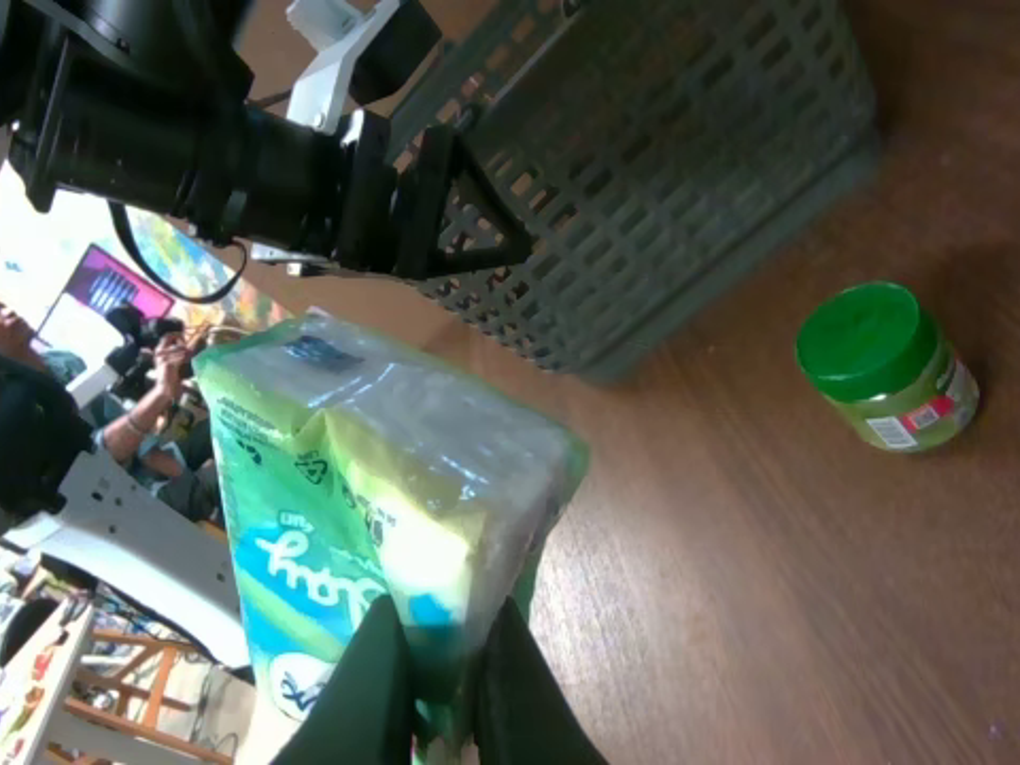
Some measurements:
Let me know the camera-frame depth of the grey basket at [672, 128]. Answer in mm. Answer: 502 mm
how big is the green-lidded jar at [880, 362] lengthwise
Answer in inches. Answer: 3.9 in
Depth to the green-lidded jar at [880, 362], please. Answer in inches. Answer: 14.1 in
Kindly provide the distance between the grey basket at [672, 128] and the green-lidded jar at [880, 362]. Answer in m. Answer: 0.234 m
